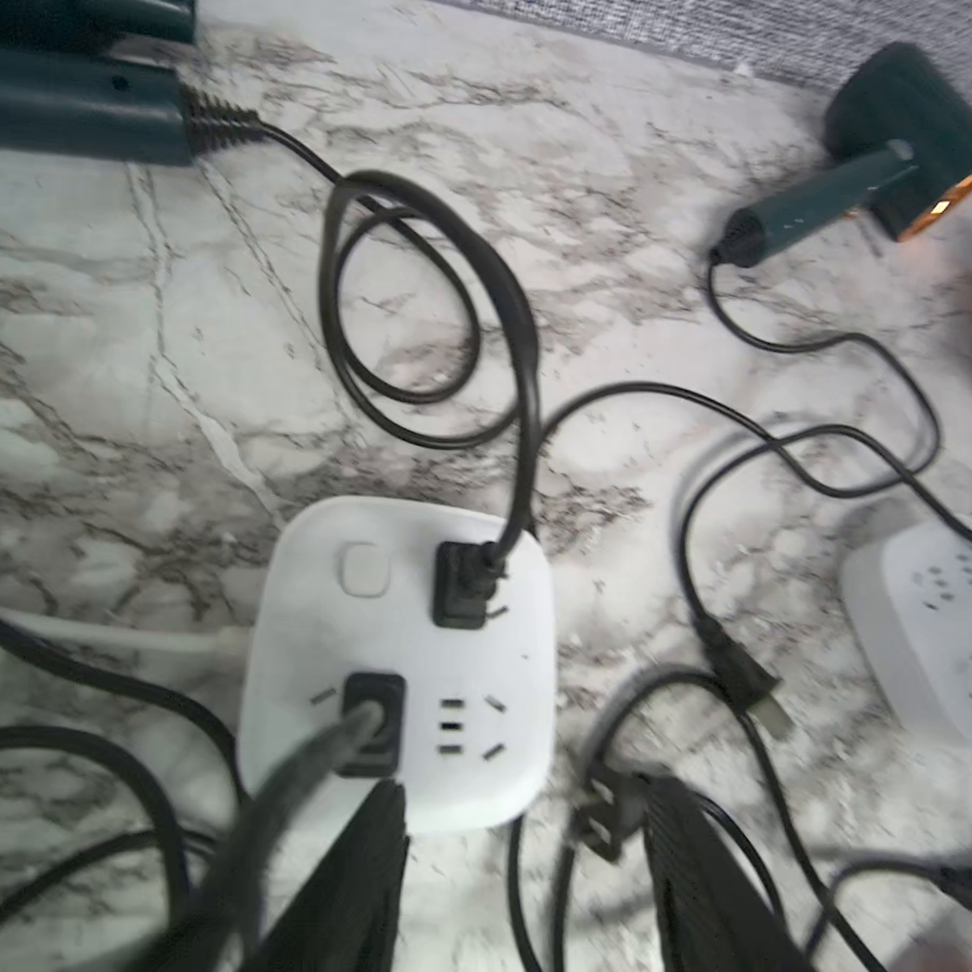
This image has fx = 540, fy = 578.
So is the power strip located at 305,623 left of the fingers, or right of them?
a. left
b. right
a
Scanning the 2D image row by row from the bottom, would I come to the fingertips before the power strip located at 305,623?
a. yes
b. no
a
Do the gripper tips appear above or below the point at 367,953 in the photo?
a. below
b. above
b
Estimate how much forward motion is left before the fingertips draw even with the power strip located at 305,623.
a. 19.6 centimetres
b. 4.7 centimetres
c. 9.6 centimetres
b
